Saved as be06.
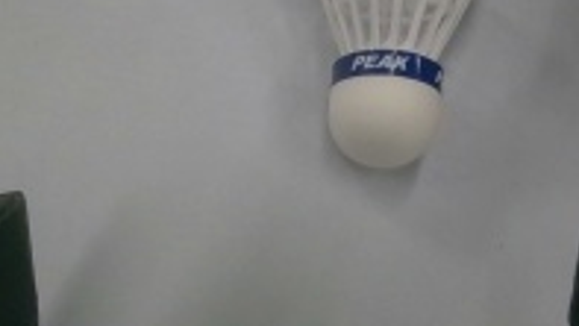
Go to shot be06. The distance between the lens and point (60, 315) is 4.8 inches.
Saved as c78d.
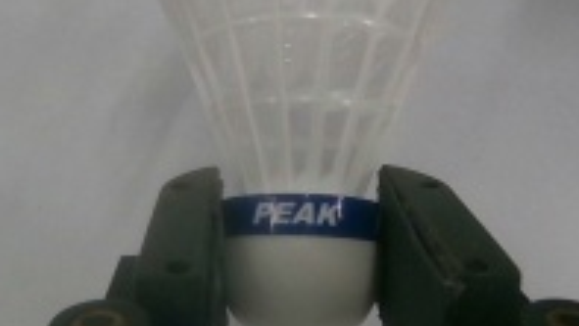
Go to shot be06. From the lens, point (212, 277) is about 5.3 inches away.
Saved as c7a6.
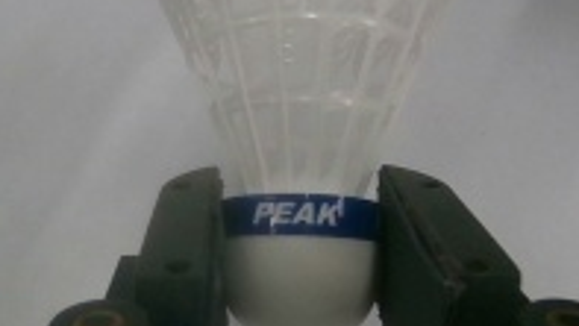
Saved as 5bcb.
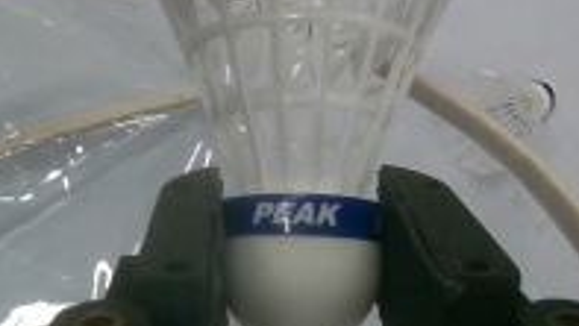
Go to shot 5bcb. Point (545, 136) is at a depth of 17.1 inches.
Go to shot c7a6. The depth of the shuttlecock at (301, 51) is 3.0 inches.
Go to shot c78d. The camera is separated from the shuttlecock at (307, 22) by 3.0 inches.
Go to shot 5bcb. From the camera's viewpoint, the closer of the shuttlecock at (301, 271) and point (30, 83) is the shuttlecock at (301, 271).
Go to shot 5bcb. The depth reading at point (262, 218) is 3.4 inches.
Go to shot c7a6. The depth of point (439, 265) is 3.0 inches.
